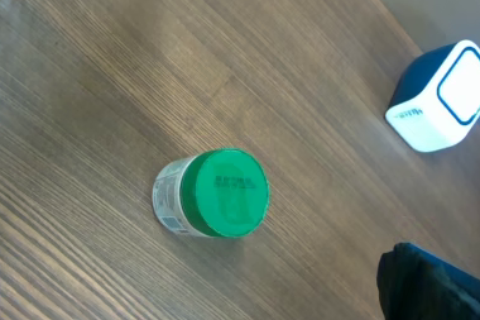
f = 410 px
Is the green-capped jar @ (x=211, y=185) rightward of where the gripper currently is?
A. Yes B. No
A

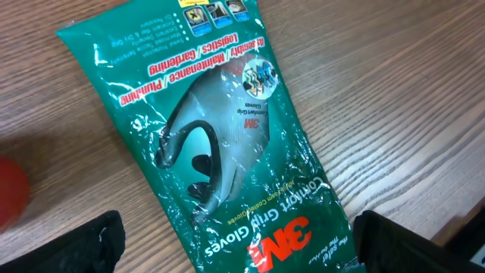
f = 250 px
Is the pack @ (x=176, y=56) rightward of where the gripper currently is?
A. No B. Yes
A

